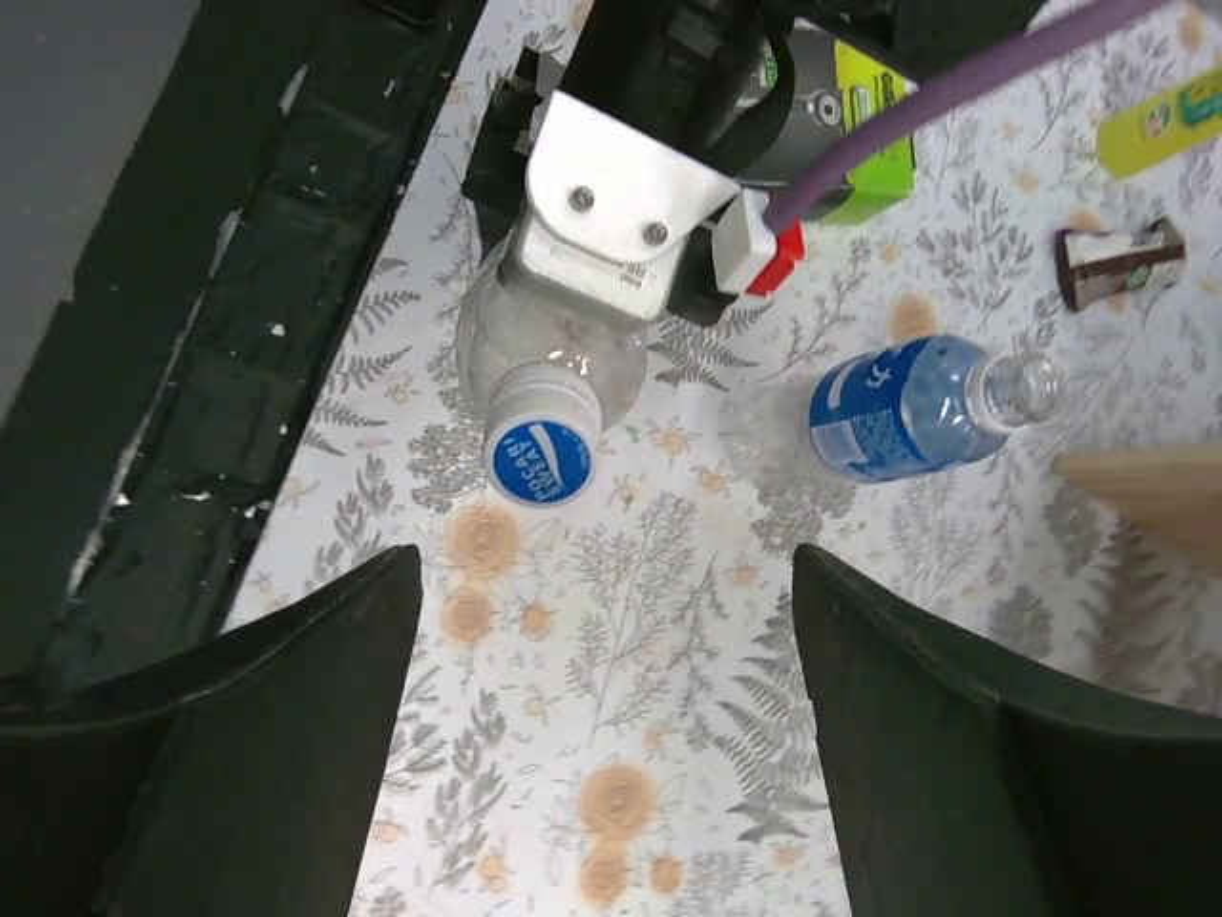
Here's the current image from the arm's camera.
Edge to edge, how wide is the blue-topped white cap located at (x=545, y=415)?
A) 8.8 centimeters
B) 15.8 centimeters
C) 2.8 centimeters
D) 4.9 centimeters

C) 2.8 centimeters

Depth check: which is nearer the camera, the bottle located at (x=923, y=405) or the blue label located at (x=541, y=459)?
A) the bottle
B) the blue label

B) the blue label

Would you mind estimating how wide the blue label located at (x=541, y=459) is?
A) 1.2 centimeters
B) 2.4 centimeters

B) 2.4 centimeters

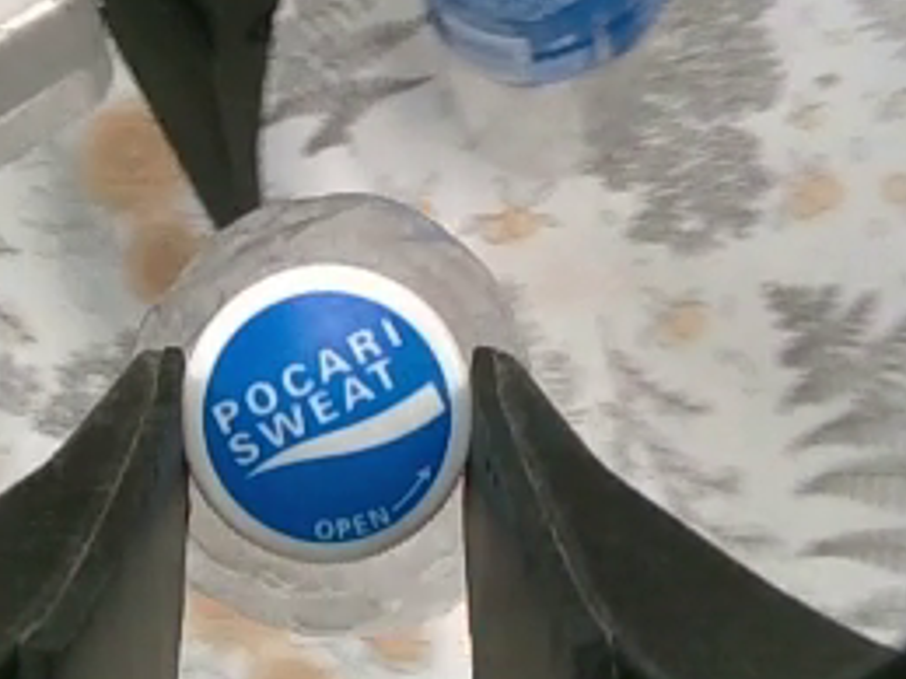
Depth check: which is nearer the camera, the blue label located at (x=522, y=26) or the blue-topped white cap located at (x=327, y=383)?
A) the blue-topped white cap
B) the blue label

A) the blue-topped white cap

